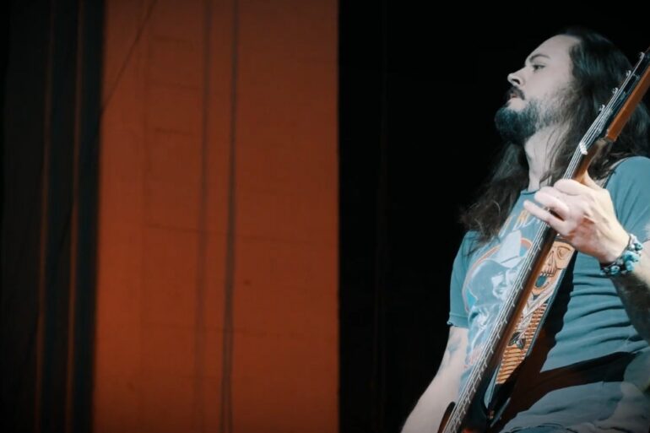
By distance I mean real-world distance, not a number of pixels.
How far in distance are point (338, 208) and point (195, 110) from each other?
0.47 meters

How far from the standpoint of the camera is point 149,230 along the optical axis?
4.75 meters

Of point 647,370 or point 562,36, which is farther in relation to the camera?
point 562,36

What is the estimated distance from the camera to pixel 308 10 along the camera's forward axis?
510 centimetres

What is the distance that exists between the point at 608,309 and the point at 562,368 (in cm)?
15

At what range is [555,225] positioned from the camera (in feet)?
11.3

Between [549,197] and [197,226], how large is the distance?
1.57 meters

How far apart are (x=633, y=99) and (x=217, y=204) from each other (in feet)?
5.06

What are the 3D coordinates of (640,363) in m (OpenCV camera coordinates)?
(0.63, 0.30, 3.65)

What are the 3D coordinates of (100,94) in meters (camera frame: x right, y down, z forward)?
(-0.59, -0.32, 4.78)

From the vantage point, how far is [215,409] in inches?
185

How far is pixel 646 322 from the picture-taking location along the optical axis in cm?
356

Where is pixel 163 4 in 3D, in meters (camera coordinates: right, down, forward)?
(-0.44, -0.57, 4.90)

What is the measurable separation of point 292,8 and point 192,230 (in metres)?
0.73

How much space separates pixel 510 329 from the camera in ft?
12.3

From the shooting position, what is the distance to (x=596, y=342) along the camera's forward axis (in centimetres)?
369

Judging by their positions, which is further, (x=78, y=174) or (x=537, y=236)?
(x=78, y=174)

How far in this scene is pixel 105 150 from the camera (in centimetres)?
473

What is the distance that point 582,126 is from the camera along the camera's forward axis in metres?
4.14

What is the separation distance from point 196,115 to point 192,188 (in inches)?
8.0

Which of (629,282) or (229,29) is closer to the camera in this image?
(629,282)
